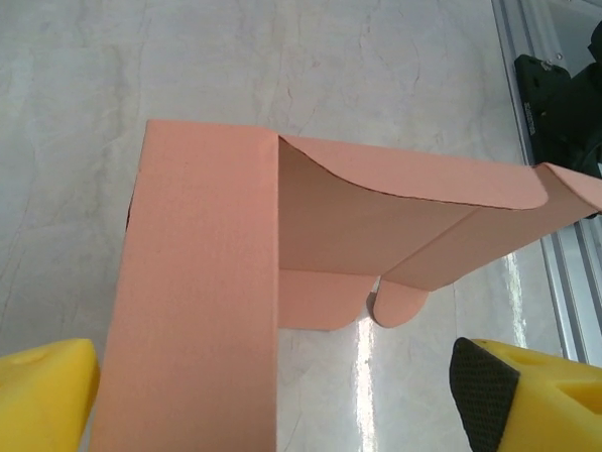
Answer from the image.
To center the salmon-orange matte card paper box at 262,230 on the tool axis, the gripper moves 4 millimeters left and 19 millimeters up.
Along the gripper's pointing direction, the salmon-orange matte card paper box at 262,230 lies ahead of the fingertips by 29 millimeters.
